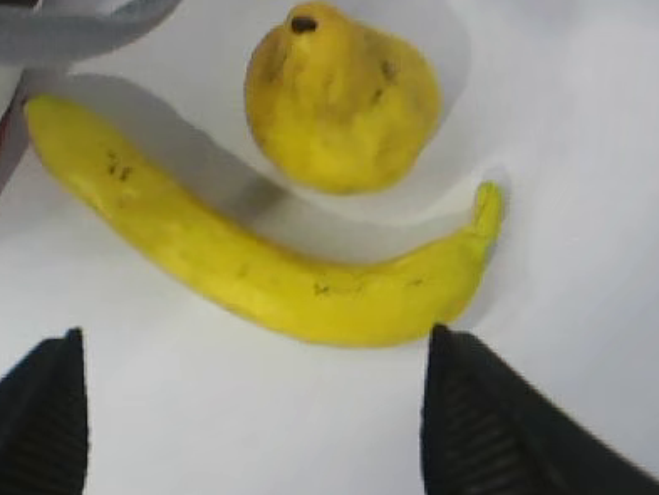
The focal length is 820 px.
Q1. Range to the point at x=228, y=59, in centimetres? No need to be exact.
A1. 36 cm

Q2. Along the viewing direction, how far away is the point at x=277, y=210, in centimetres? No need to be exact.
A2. 36 cm

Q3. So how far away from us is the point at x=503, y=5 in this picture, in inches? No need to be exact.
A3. 15 in

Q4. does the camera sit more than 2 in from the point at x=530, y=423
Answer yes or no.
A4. yes

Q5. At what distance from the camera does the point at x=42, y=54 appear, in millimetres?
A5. 233 mm

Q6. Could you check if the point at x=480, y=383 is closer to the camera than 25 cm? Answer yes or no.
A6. yes

